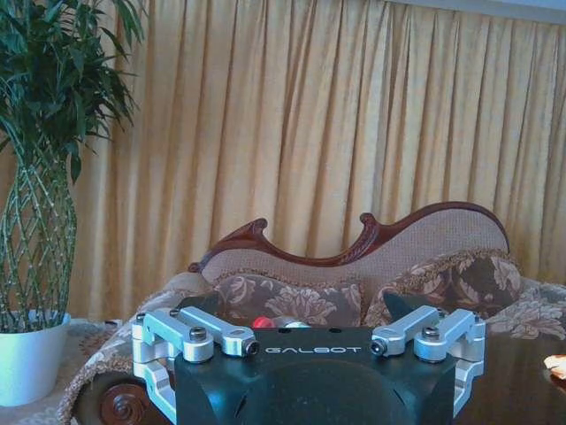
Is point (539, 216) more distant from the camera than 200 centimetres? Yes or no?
Yes.
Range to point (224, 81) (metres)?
Roughly 2.236 metres.
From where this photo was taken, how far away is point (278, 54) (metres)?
Somewhere near 2.241 metres.
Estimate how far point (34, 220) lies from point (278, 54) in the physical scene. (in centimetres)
166.7 centimetres
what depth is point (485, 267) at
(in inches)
I'd estimate 62.6 inches.
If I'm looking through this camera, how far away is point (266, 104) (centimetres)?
It's about 226.4 centimetres away.
